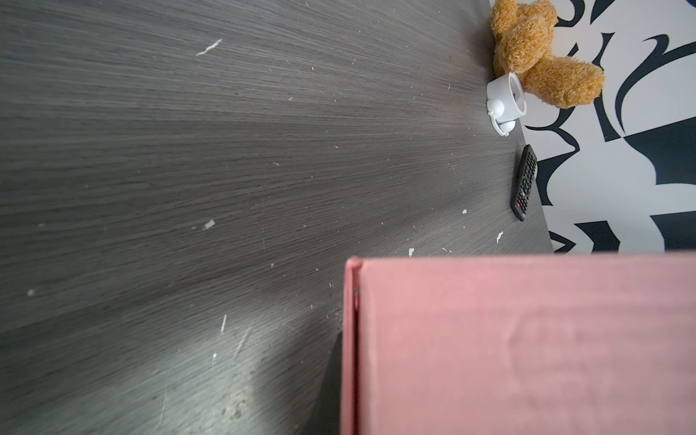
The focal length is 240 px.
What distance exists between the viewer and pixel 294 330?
6.87 inches

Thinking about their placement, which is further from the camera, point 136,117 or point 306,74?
point 306,74

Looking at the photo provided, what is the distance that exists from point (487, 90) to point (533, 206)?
10.56 inches

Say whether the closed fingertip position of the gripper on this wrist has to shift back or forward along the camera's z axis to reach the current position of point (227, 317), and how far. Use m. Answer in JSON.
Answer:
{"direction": "forward", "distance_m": 0.056}

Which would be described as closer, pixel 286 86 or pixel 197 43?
pixel 197 43

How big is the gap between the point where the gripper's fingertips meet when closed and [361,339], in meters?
0.004

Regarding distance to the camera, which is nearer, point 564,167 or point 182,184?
point 182,184

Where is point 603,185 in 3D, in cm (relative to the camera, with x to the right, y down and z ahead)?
(56.9, -4.6, 56.1)

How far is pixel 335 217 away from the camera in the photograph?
21.3cm

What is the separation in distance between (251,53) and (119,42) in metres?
0.077

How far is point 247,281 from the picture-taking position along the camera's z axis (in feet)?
0.528

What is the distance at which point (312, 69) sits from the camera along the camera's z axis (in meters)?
0.224

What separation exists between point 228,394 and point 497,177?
478 mm

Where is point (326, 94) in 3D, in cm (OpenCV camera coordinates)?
(-2.9, -10.0, 22.9)

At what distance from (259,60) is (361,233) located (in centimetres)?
15.9

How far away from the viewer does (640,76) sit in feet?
1.633

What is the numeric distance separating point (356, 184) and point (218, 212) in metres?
0.120

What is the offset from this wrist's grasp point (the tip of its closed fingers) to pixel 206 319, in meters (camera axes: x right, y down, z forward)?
(-0.088, 0.011, 0.050)

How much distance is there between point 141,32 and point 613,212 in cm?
83.5

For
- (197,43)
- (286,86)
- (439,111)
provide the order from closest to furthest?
(197,43), (286,86), (439,111)

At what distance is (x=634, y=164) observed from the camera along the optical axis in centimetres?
52.1

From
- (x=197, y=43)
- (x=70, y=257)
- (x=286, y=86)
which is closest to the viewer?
(x=70, y=257)

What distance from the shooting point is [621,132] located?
527 mm

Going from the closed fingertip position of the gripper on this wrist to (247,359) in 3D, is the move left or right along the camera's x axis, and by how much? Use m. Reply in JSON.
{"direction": "left", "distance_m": 0.068}

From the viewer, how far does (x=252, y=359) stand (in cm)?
15.5

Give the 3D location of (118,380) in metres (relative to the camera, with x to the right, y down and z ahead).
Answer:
(-0.116, 0.078, 0.118)

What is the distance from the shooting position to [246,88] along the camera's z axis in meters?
0.182
